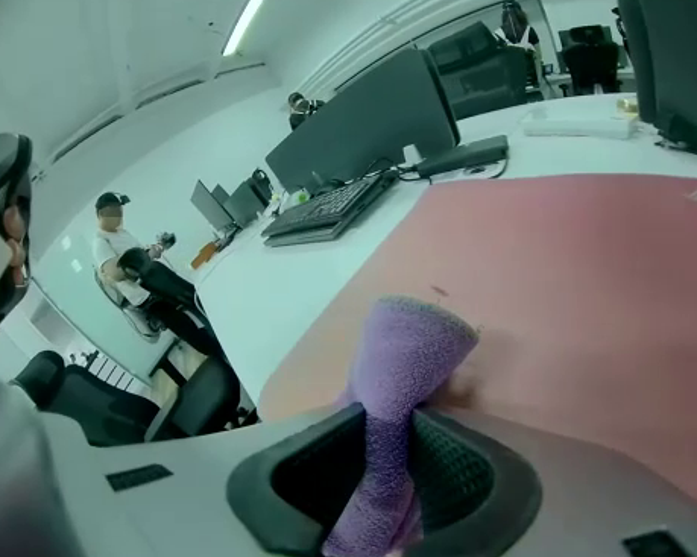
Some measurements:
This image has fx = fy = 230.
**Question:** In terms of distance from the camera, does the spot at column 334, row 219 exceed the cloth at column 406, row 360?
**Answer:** Yes

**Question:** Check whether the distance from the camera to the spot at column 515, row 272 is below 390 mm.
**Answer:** Yes

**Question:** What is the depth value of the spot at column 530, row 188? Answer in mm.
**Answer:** Estimated at 222 mm.

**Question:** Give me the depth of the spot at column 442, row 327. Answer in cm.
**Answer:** Approximately 9.4 cm.

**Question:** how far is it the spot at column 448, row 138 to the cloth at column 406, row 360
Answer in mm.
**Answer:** It's about 528 mm.

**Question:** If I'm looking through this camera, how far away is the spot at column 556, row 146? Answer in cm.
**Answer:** Approximately 27.1 cm.

